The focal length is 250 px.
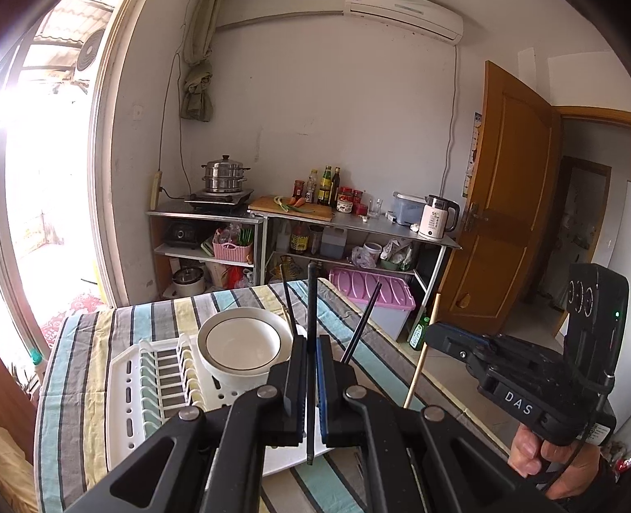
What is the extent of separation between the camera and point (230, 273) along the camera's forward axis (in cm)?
163.1

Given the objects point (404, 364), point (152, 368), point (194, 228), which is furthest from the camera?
point (194, 228)

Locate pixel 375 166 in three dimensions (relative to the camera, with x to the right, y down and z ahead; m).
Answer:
(0.397, -0.608, 1.582)

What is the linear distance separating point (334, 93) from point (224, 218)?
1.080 meters

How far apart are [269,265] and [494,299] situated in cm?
166.8

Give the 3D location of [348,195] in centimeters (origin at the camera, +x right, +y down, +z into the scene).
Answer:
(21.2, -39.4, 159.2)

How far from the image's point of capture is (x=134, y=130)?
0.949 m

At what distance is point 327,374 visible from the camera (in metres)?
0.086

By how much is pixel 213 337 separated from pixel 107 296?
1.318 metres

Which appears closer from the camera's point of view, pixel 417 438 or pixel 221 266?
pixel 417 438

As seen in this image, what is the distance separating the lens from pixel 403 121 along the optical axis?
1453mm

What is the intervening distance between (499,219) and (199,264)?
80.01 inches

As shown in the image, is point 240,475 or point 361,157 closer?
point 240,475

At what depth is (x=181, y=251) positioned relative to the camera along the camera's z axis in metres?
1.398

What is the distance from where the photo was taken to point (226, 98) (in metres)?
1.421

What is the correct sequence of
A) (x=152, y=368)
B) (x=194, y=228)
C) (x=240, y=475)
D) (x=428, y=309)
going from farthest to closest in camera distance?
(x=428, y=309)
(x=194, y=228)
(x=152, y=368)
(x=240, y=475)

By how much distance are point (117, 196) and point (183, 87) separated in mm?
855

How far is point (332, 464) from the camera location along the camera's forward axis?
0.255m

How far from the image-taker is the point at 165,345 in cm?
39.4

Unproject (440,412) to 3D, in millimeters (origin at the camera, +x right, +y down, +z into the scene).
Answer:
(40, 48, 61)

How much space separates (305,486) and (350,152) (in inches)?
66.32

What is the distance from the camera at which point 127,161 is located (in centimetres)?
97.0

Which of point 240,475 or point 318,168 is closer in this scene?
point 240,475
